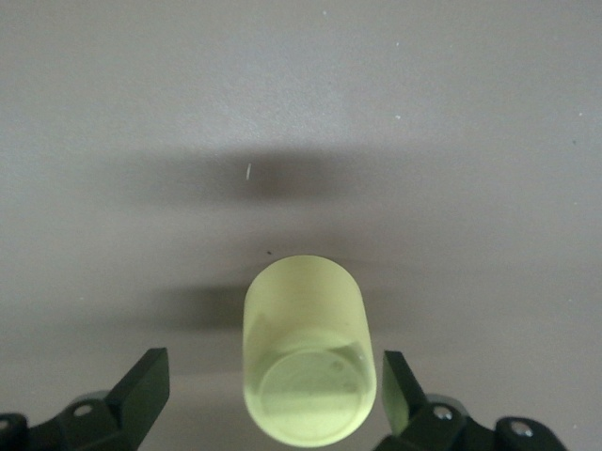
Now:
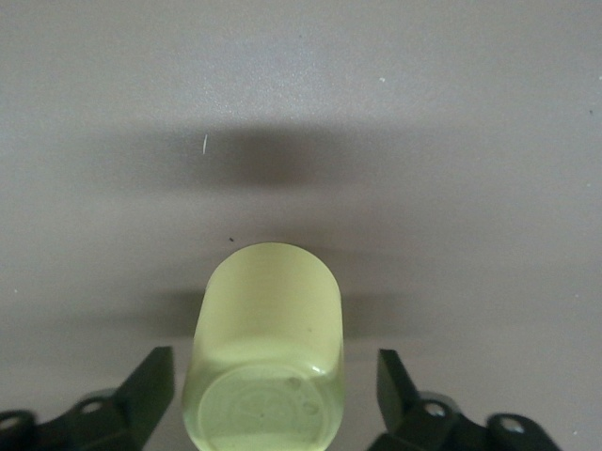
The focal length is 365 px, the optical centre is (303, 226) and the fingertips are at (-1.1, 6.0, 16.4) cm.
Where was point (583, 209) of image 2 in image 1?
[572, 223]
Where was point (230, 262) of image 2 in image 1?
[270, 272]
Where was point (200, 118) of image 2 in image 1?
[228, 144]
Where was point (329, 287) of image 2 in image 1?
[354, 291]
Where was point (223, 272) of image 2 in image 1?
[264, 280]
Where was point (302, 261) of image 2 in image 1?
[331, 270]
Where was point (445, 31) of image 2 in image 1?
[449, 77]
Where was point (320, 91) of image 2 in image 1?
[346, 127]
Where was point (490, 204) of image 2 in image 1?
[491, 220]
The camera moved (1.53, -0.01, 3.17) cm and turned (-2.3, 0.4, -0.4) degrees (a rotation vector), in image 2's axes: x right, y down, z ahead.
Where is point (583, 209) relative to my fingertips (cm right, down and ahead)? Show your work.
Match in image 1: (572, 223)
Lens distortion: small
Corrected for the turn = (572, 223) rotated by (2.3, -0.4, 0.4) degrees = (568, 210)
Disparity in x = 568 − 583 = -15 px
Pixels from centre = 568 − 303 = 265 px
Depth = (focal length × move right − pixels from centre × move ahead) ÷ disparity = (365 × 1.53 − 265 × 3.17) ÷ (-15) = (558.45 − 840.05) ÷ (-15) = -281.6 ÷ (-15) = 18.8 cm
Right of the camera ≈ 14.6 cm
Down from the camera ≈ -0.9 cm
Offset = (right, down, depth) − fingertips = (14.6, -0.9, 18.8) − (-1.1, 6.0, 16.4) = (15.7, -6.9, 2.4) cm
Is that point where the fingertips would close? no
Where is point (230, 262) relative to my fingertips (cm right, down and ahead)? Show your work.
Match in image 1: (270, 272)
Lens distortion: small
Corrected for the turn = (270, 272) rotated by (2.3, -0.4, 0.4) degrees = (267, 257)
Disparity in x = 267 − 230 = 37 px
Pixels from centre = 267 − 303 = -36 px
Depth = (focal length × move right − pixels from centre × move ahead) ÷ disparity = (365 × 1.53 − (-36) × 3.17) ÷ 37 = (558.45 − (-114.12)) ÷ 37 = 672.57 ÷ 37 = 18.2 cm
Right of the camera = (x − centre x) × depth ÷ focal length = (230 − 303) × 18.2 ÷ 365 = -3.6 cm
Down from the camera = (y − centre y) × depth ÷ focal length = (262 − 226) × 18.2 ÷ 365 = 1.8 cm
Offset = (right, down, depth) − fingertips = (-3.6, 1.8, 18.2) − (-1.1, 6.0, 16.4) = (-2.5, -4.2, 1.8) cm
Is that point where the fingertips would close? no
